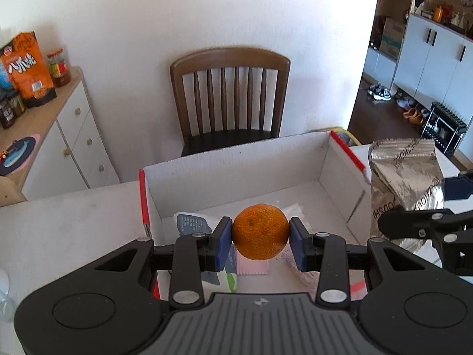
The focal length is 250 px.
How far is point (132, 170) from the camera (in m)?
1.12
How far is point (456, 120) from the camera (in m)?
1.57
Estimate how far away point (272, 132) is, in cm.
108.5
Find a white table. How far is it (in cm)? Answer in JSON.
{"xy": [62, 228], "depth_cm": 31.7}
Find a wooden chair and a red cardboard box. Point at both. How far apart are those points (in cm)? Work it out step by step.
Wooden chair: at (230, 57), depth ≈ 87.1 cm
Red cardboard box: at (236, 171), depth ≈ 34.5 cm
Gap in the image plane ≈ 40.8 cm
Depth gap = 87.1 - 34.5 = 52.6 cm
Distance = √(gap in the image plane² + depth gap²) = √(40.8² + 52.6²) = 66.6 cm
